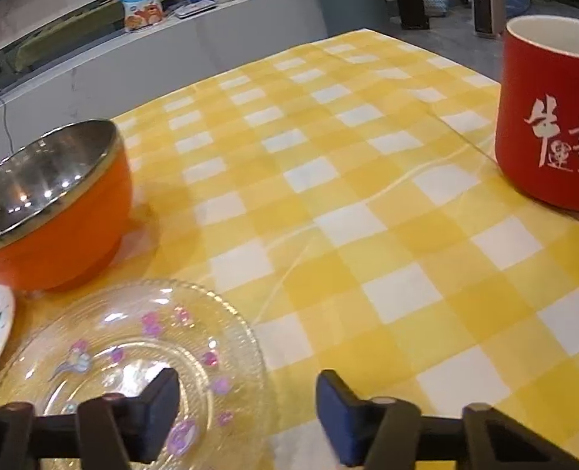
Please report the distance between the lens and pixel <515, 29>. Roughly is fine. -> I'd estimate 193 mm.
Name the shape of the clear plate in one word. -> Round
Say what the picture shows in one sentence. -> The picture shows a robot gripper's dark fingers over a yellow and white checkered tablecloth with a clear decorated plate, an orange container and a red mug.
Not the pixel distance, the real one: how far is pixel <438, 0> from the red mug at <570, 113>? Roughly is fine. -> About 1921 mm, straight-line.
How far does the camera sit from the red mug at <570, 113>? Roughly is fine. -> It's 166 mm away.
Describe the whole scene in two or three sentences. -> A table covered with a yellow and white checkered cloth holds a clear plate with pink and purple decorations, an orange bowl-like container with a shiny metallic inside, and a red mug with a white design. Two dark gripper fingers reach in from the bottom edge. Beyond the cloth is a grey surface with a few partly visible items on it.
